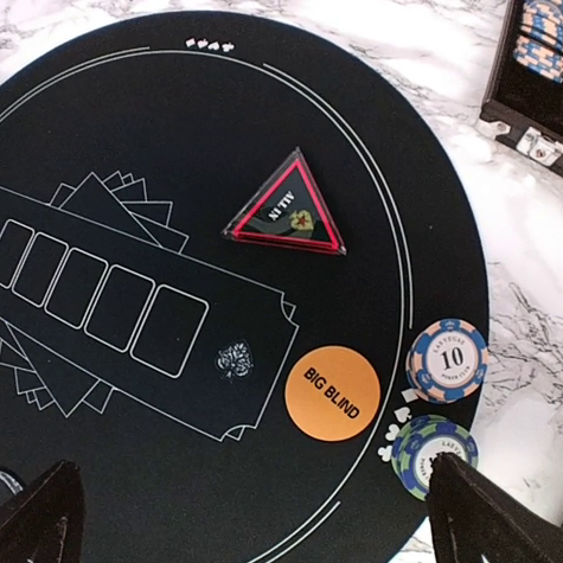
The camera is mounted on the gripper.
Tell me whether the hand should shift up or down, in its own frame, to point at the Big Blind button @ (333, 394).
down
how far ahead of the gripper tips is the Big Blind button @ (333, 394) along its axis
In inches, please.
~3.7 inches
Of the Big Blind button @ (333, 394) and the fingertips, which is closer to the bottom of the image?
the fingertips
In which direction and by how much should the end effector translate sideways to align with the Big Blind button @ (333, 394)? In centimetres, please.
4.0 centimetres right
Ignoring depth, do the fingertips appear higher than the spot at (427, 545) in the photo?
yes
